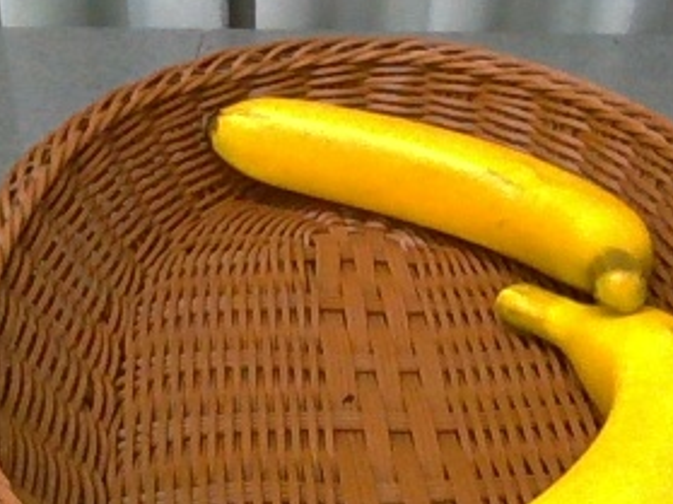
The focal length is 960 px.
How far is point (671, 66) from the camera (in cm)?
59.5
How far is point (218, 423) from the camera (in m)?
0.305
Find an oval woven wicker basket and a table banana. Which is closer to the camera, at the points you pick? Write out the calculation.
Oval woven wicker basket: at (249, 403), depth ≈ 31.2 cm
Table banana: at (490, 194), depth ≈ 35.9 cm
Compare the depths: 31.2 < 35.9
Closer to the camera: oval woven wicker basket
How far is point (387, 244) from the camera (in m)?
0.389
